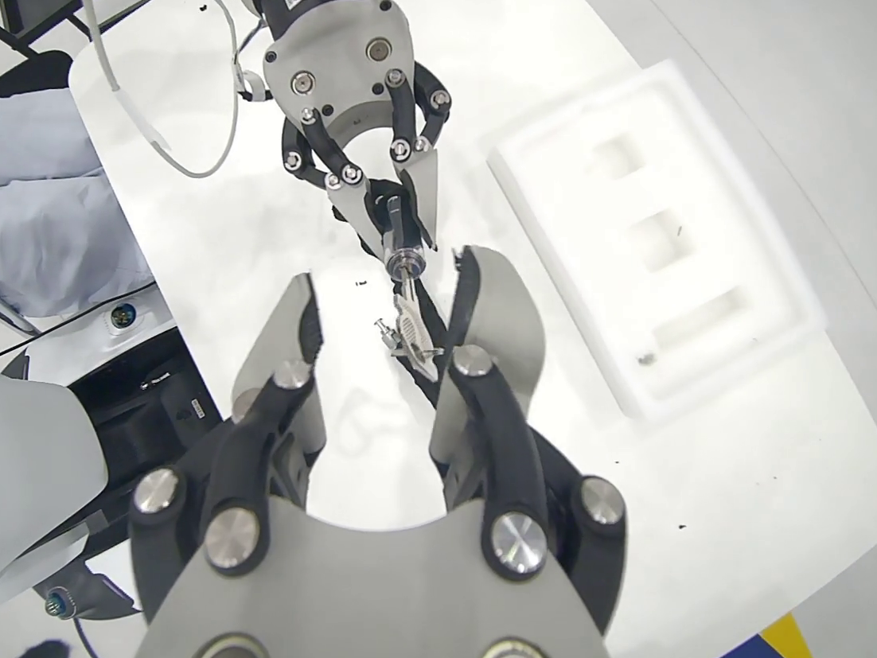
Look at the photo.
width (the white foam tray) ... 221 millimetres
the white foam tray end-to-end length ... 313 millimetres
